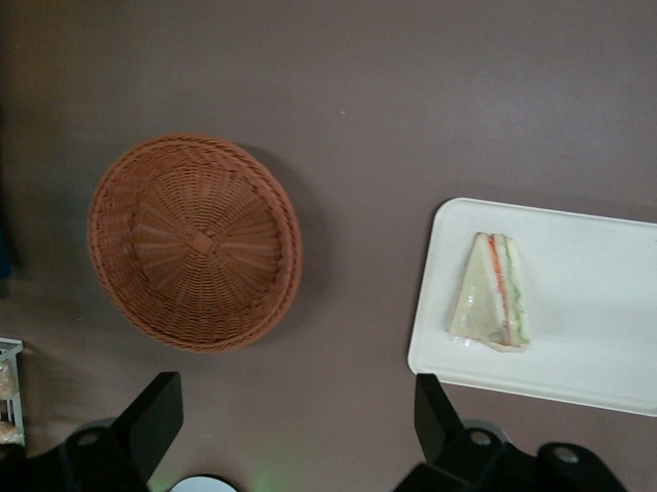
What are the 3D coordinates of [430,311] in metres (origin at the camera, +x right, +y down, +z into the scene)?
(0.138, 0.083, 0.554)

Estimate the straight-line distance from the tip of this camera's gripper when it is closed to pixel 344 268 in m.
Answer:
0.396

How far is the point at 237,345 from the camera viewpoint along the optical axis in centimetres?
54.1

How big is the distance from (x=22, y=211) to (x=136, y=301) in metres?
0.230

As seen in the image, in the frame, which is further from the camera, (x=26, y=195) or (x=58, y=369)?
(x=58, y=369)

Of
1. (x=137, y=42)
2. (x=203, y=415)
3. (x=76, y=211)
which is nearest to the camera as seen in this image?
(x=137, y=42)

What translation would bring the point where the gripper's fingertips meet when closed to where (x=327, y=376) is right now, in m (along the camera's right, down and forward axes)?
(0.007, 0.137, 0.437)

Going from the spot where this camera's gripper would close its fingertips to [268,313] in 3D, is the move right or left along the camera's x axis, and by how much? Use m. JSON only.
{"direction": "left", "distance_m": 0.072}

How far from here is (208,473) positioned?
0.670 meters

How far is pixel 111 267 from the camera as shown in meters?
0.550

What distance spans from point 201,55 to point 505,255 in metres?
0.473

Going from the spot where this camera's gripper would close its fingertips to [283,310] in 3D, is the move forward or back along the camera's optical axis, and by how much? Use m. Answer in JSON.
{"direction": "forward", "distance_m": 0.356}

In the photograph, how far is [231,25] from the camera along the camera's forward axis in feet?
1.636

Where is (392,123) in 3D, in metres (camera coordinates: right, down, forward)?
(0.078, -0.163, 0.505)

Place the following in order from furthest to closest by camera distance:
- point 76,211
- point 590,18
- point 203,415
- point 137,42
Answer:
point 203,415 > point 76,211 > point 137,42 > point 590,18

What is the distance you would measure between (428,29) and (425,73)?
0.162ft

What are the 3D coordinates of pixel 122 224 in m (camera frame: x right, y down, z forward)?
(-0.292, -0.037, 0.555)

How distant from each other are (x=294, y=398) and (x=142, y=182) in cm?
38.6

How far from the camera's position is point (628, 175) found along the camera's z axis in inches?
19.19

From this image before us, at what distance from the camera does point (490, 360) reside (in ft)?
1.843

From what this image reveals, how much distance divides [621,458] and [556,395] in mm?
140

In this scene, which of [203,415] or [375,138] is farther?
[203,415]

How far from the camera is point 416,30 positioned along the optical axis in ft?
1.564

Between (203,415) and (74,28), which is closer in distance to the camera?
(74,28)

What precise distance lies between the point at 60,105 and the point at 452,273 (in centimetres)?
58.7

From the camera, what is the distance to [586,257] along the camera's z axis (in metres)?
0.515

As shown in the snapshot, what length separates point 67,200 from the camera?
1.903ft
